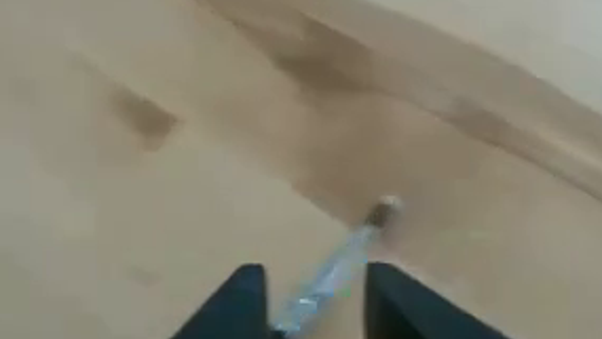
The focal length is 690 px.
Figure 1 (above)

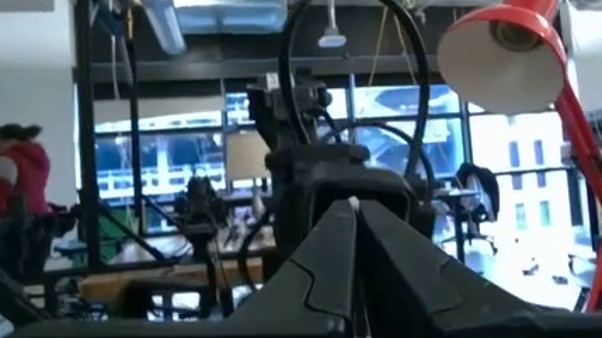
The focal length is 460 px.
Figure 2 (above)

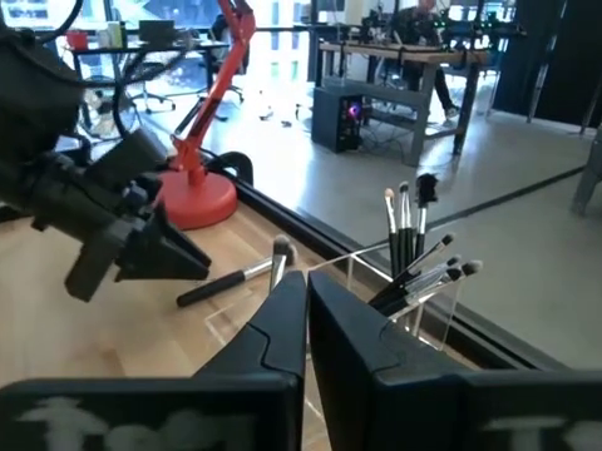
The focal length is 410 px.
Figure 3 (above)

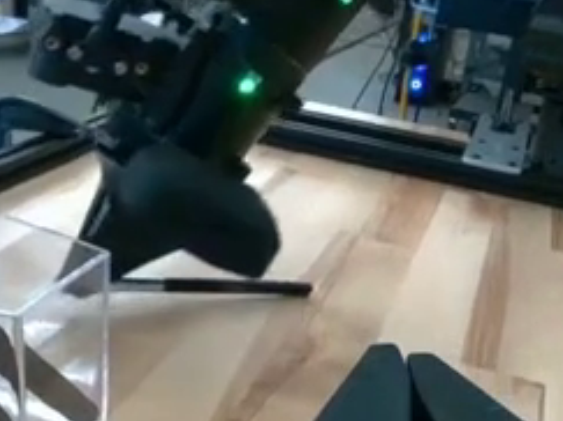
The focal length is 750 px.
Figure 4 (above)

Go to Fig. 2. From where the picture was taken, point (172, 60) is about 180.8 inches away.
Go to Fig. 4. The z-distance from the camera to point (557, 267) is 19.3 inches.
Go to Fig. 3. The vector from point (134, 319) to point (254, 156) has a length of 122.8 inches.
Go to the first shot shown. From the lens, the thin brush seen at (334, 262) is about 6.1 inches away.
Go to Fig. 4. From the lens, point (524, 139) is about 26.0 inches away.
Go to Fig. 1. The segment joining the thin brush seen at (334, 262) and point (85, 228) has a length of 2.4 inches.
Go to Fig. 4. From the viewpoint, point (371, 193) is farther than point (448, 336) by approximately 7.5 inches.
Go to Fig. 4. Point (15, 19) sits 168.1 inches from the camera.
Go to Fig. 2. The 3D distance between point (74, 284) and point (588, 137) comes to 61.7 inches.
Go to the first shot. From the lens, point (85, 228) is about 6.4 inches away.
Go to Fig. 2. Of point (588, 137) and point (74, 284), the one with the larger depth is point (74, 284).
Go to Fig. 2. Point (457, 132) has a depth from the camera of 198.8 inches.
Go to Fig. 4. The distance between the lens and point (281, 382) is 13.4 inches.
